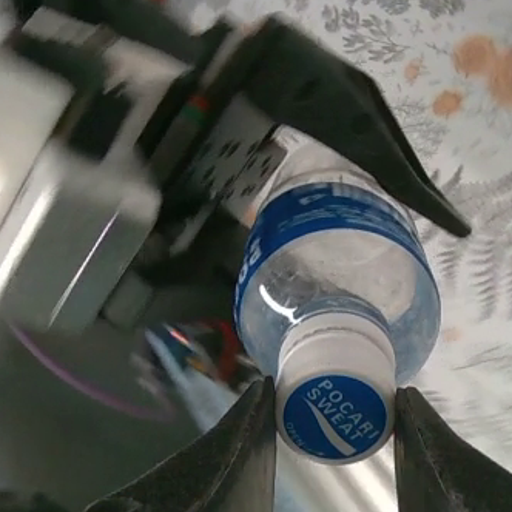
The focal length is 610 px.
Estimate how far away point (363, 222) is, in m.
0.186
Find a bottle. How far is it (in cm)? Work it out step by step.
Location: (336, 292)
Edges: (242, 265), (428, 356)
Apparent size = √((428 - 242)² + (356 - 265)²) = 207 px
True size ≈ 6.8 cm
Depth = focal length · true size / apparent size = 610 · 6.8 / 207 = 20.0 cm
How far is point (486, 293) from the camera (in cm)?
41.7
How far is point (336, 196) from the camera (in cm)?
19.7
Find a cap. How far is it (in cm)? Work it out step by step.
Location: (336, 369)
Edges: (276, 387), (395, 387)
Apparent size = 395 - 276 = 119 px
True size ≈ 2.8 cm
Depth = focal length · true size / apparent size = 610 · 2.8 / 119 = 14.4 cm
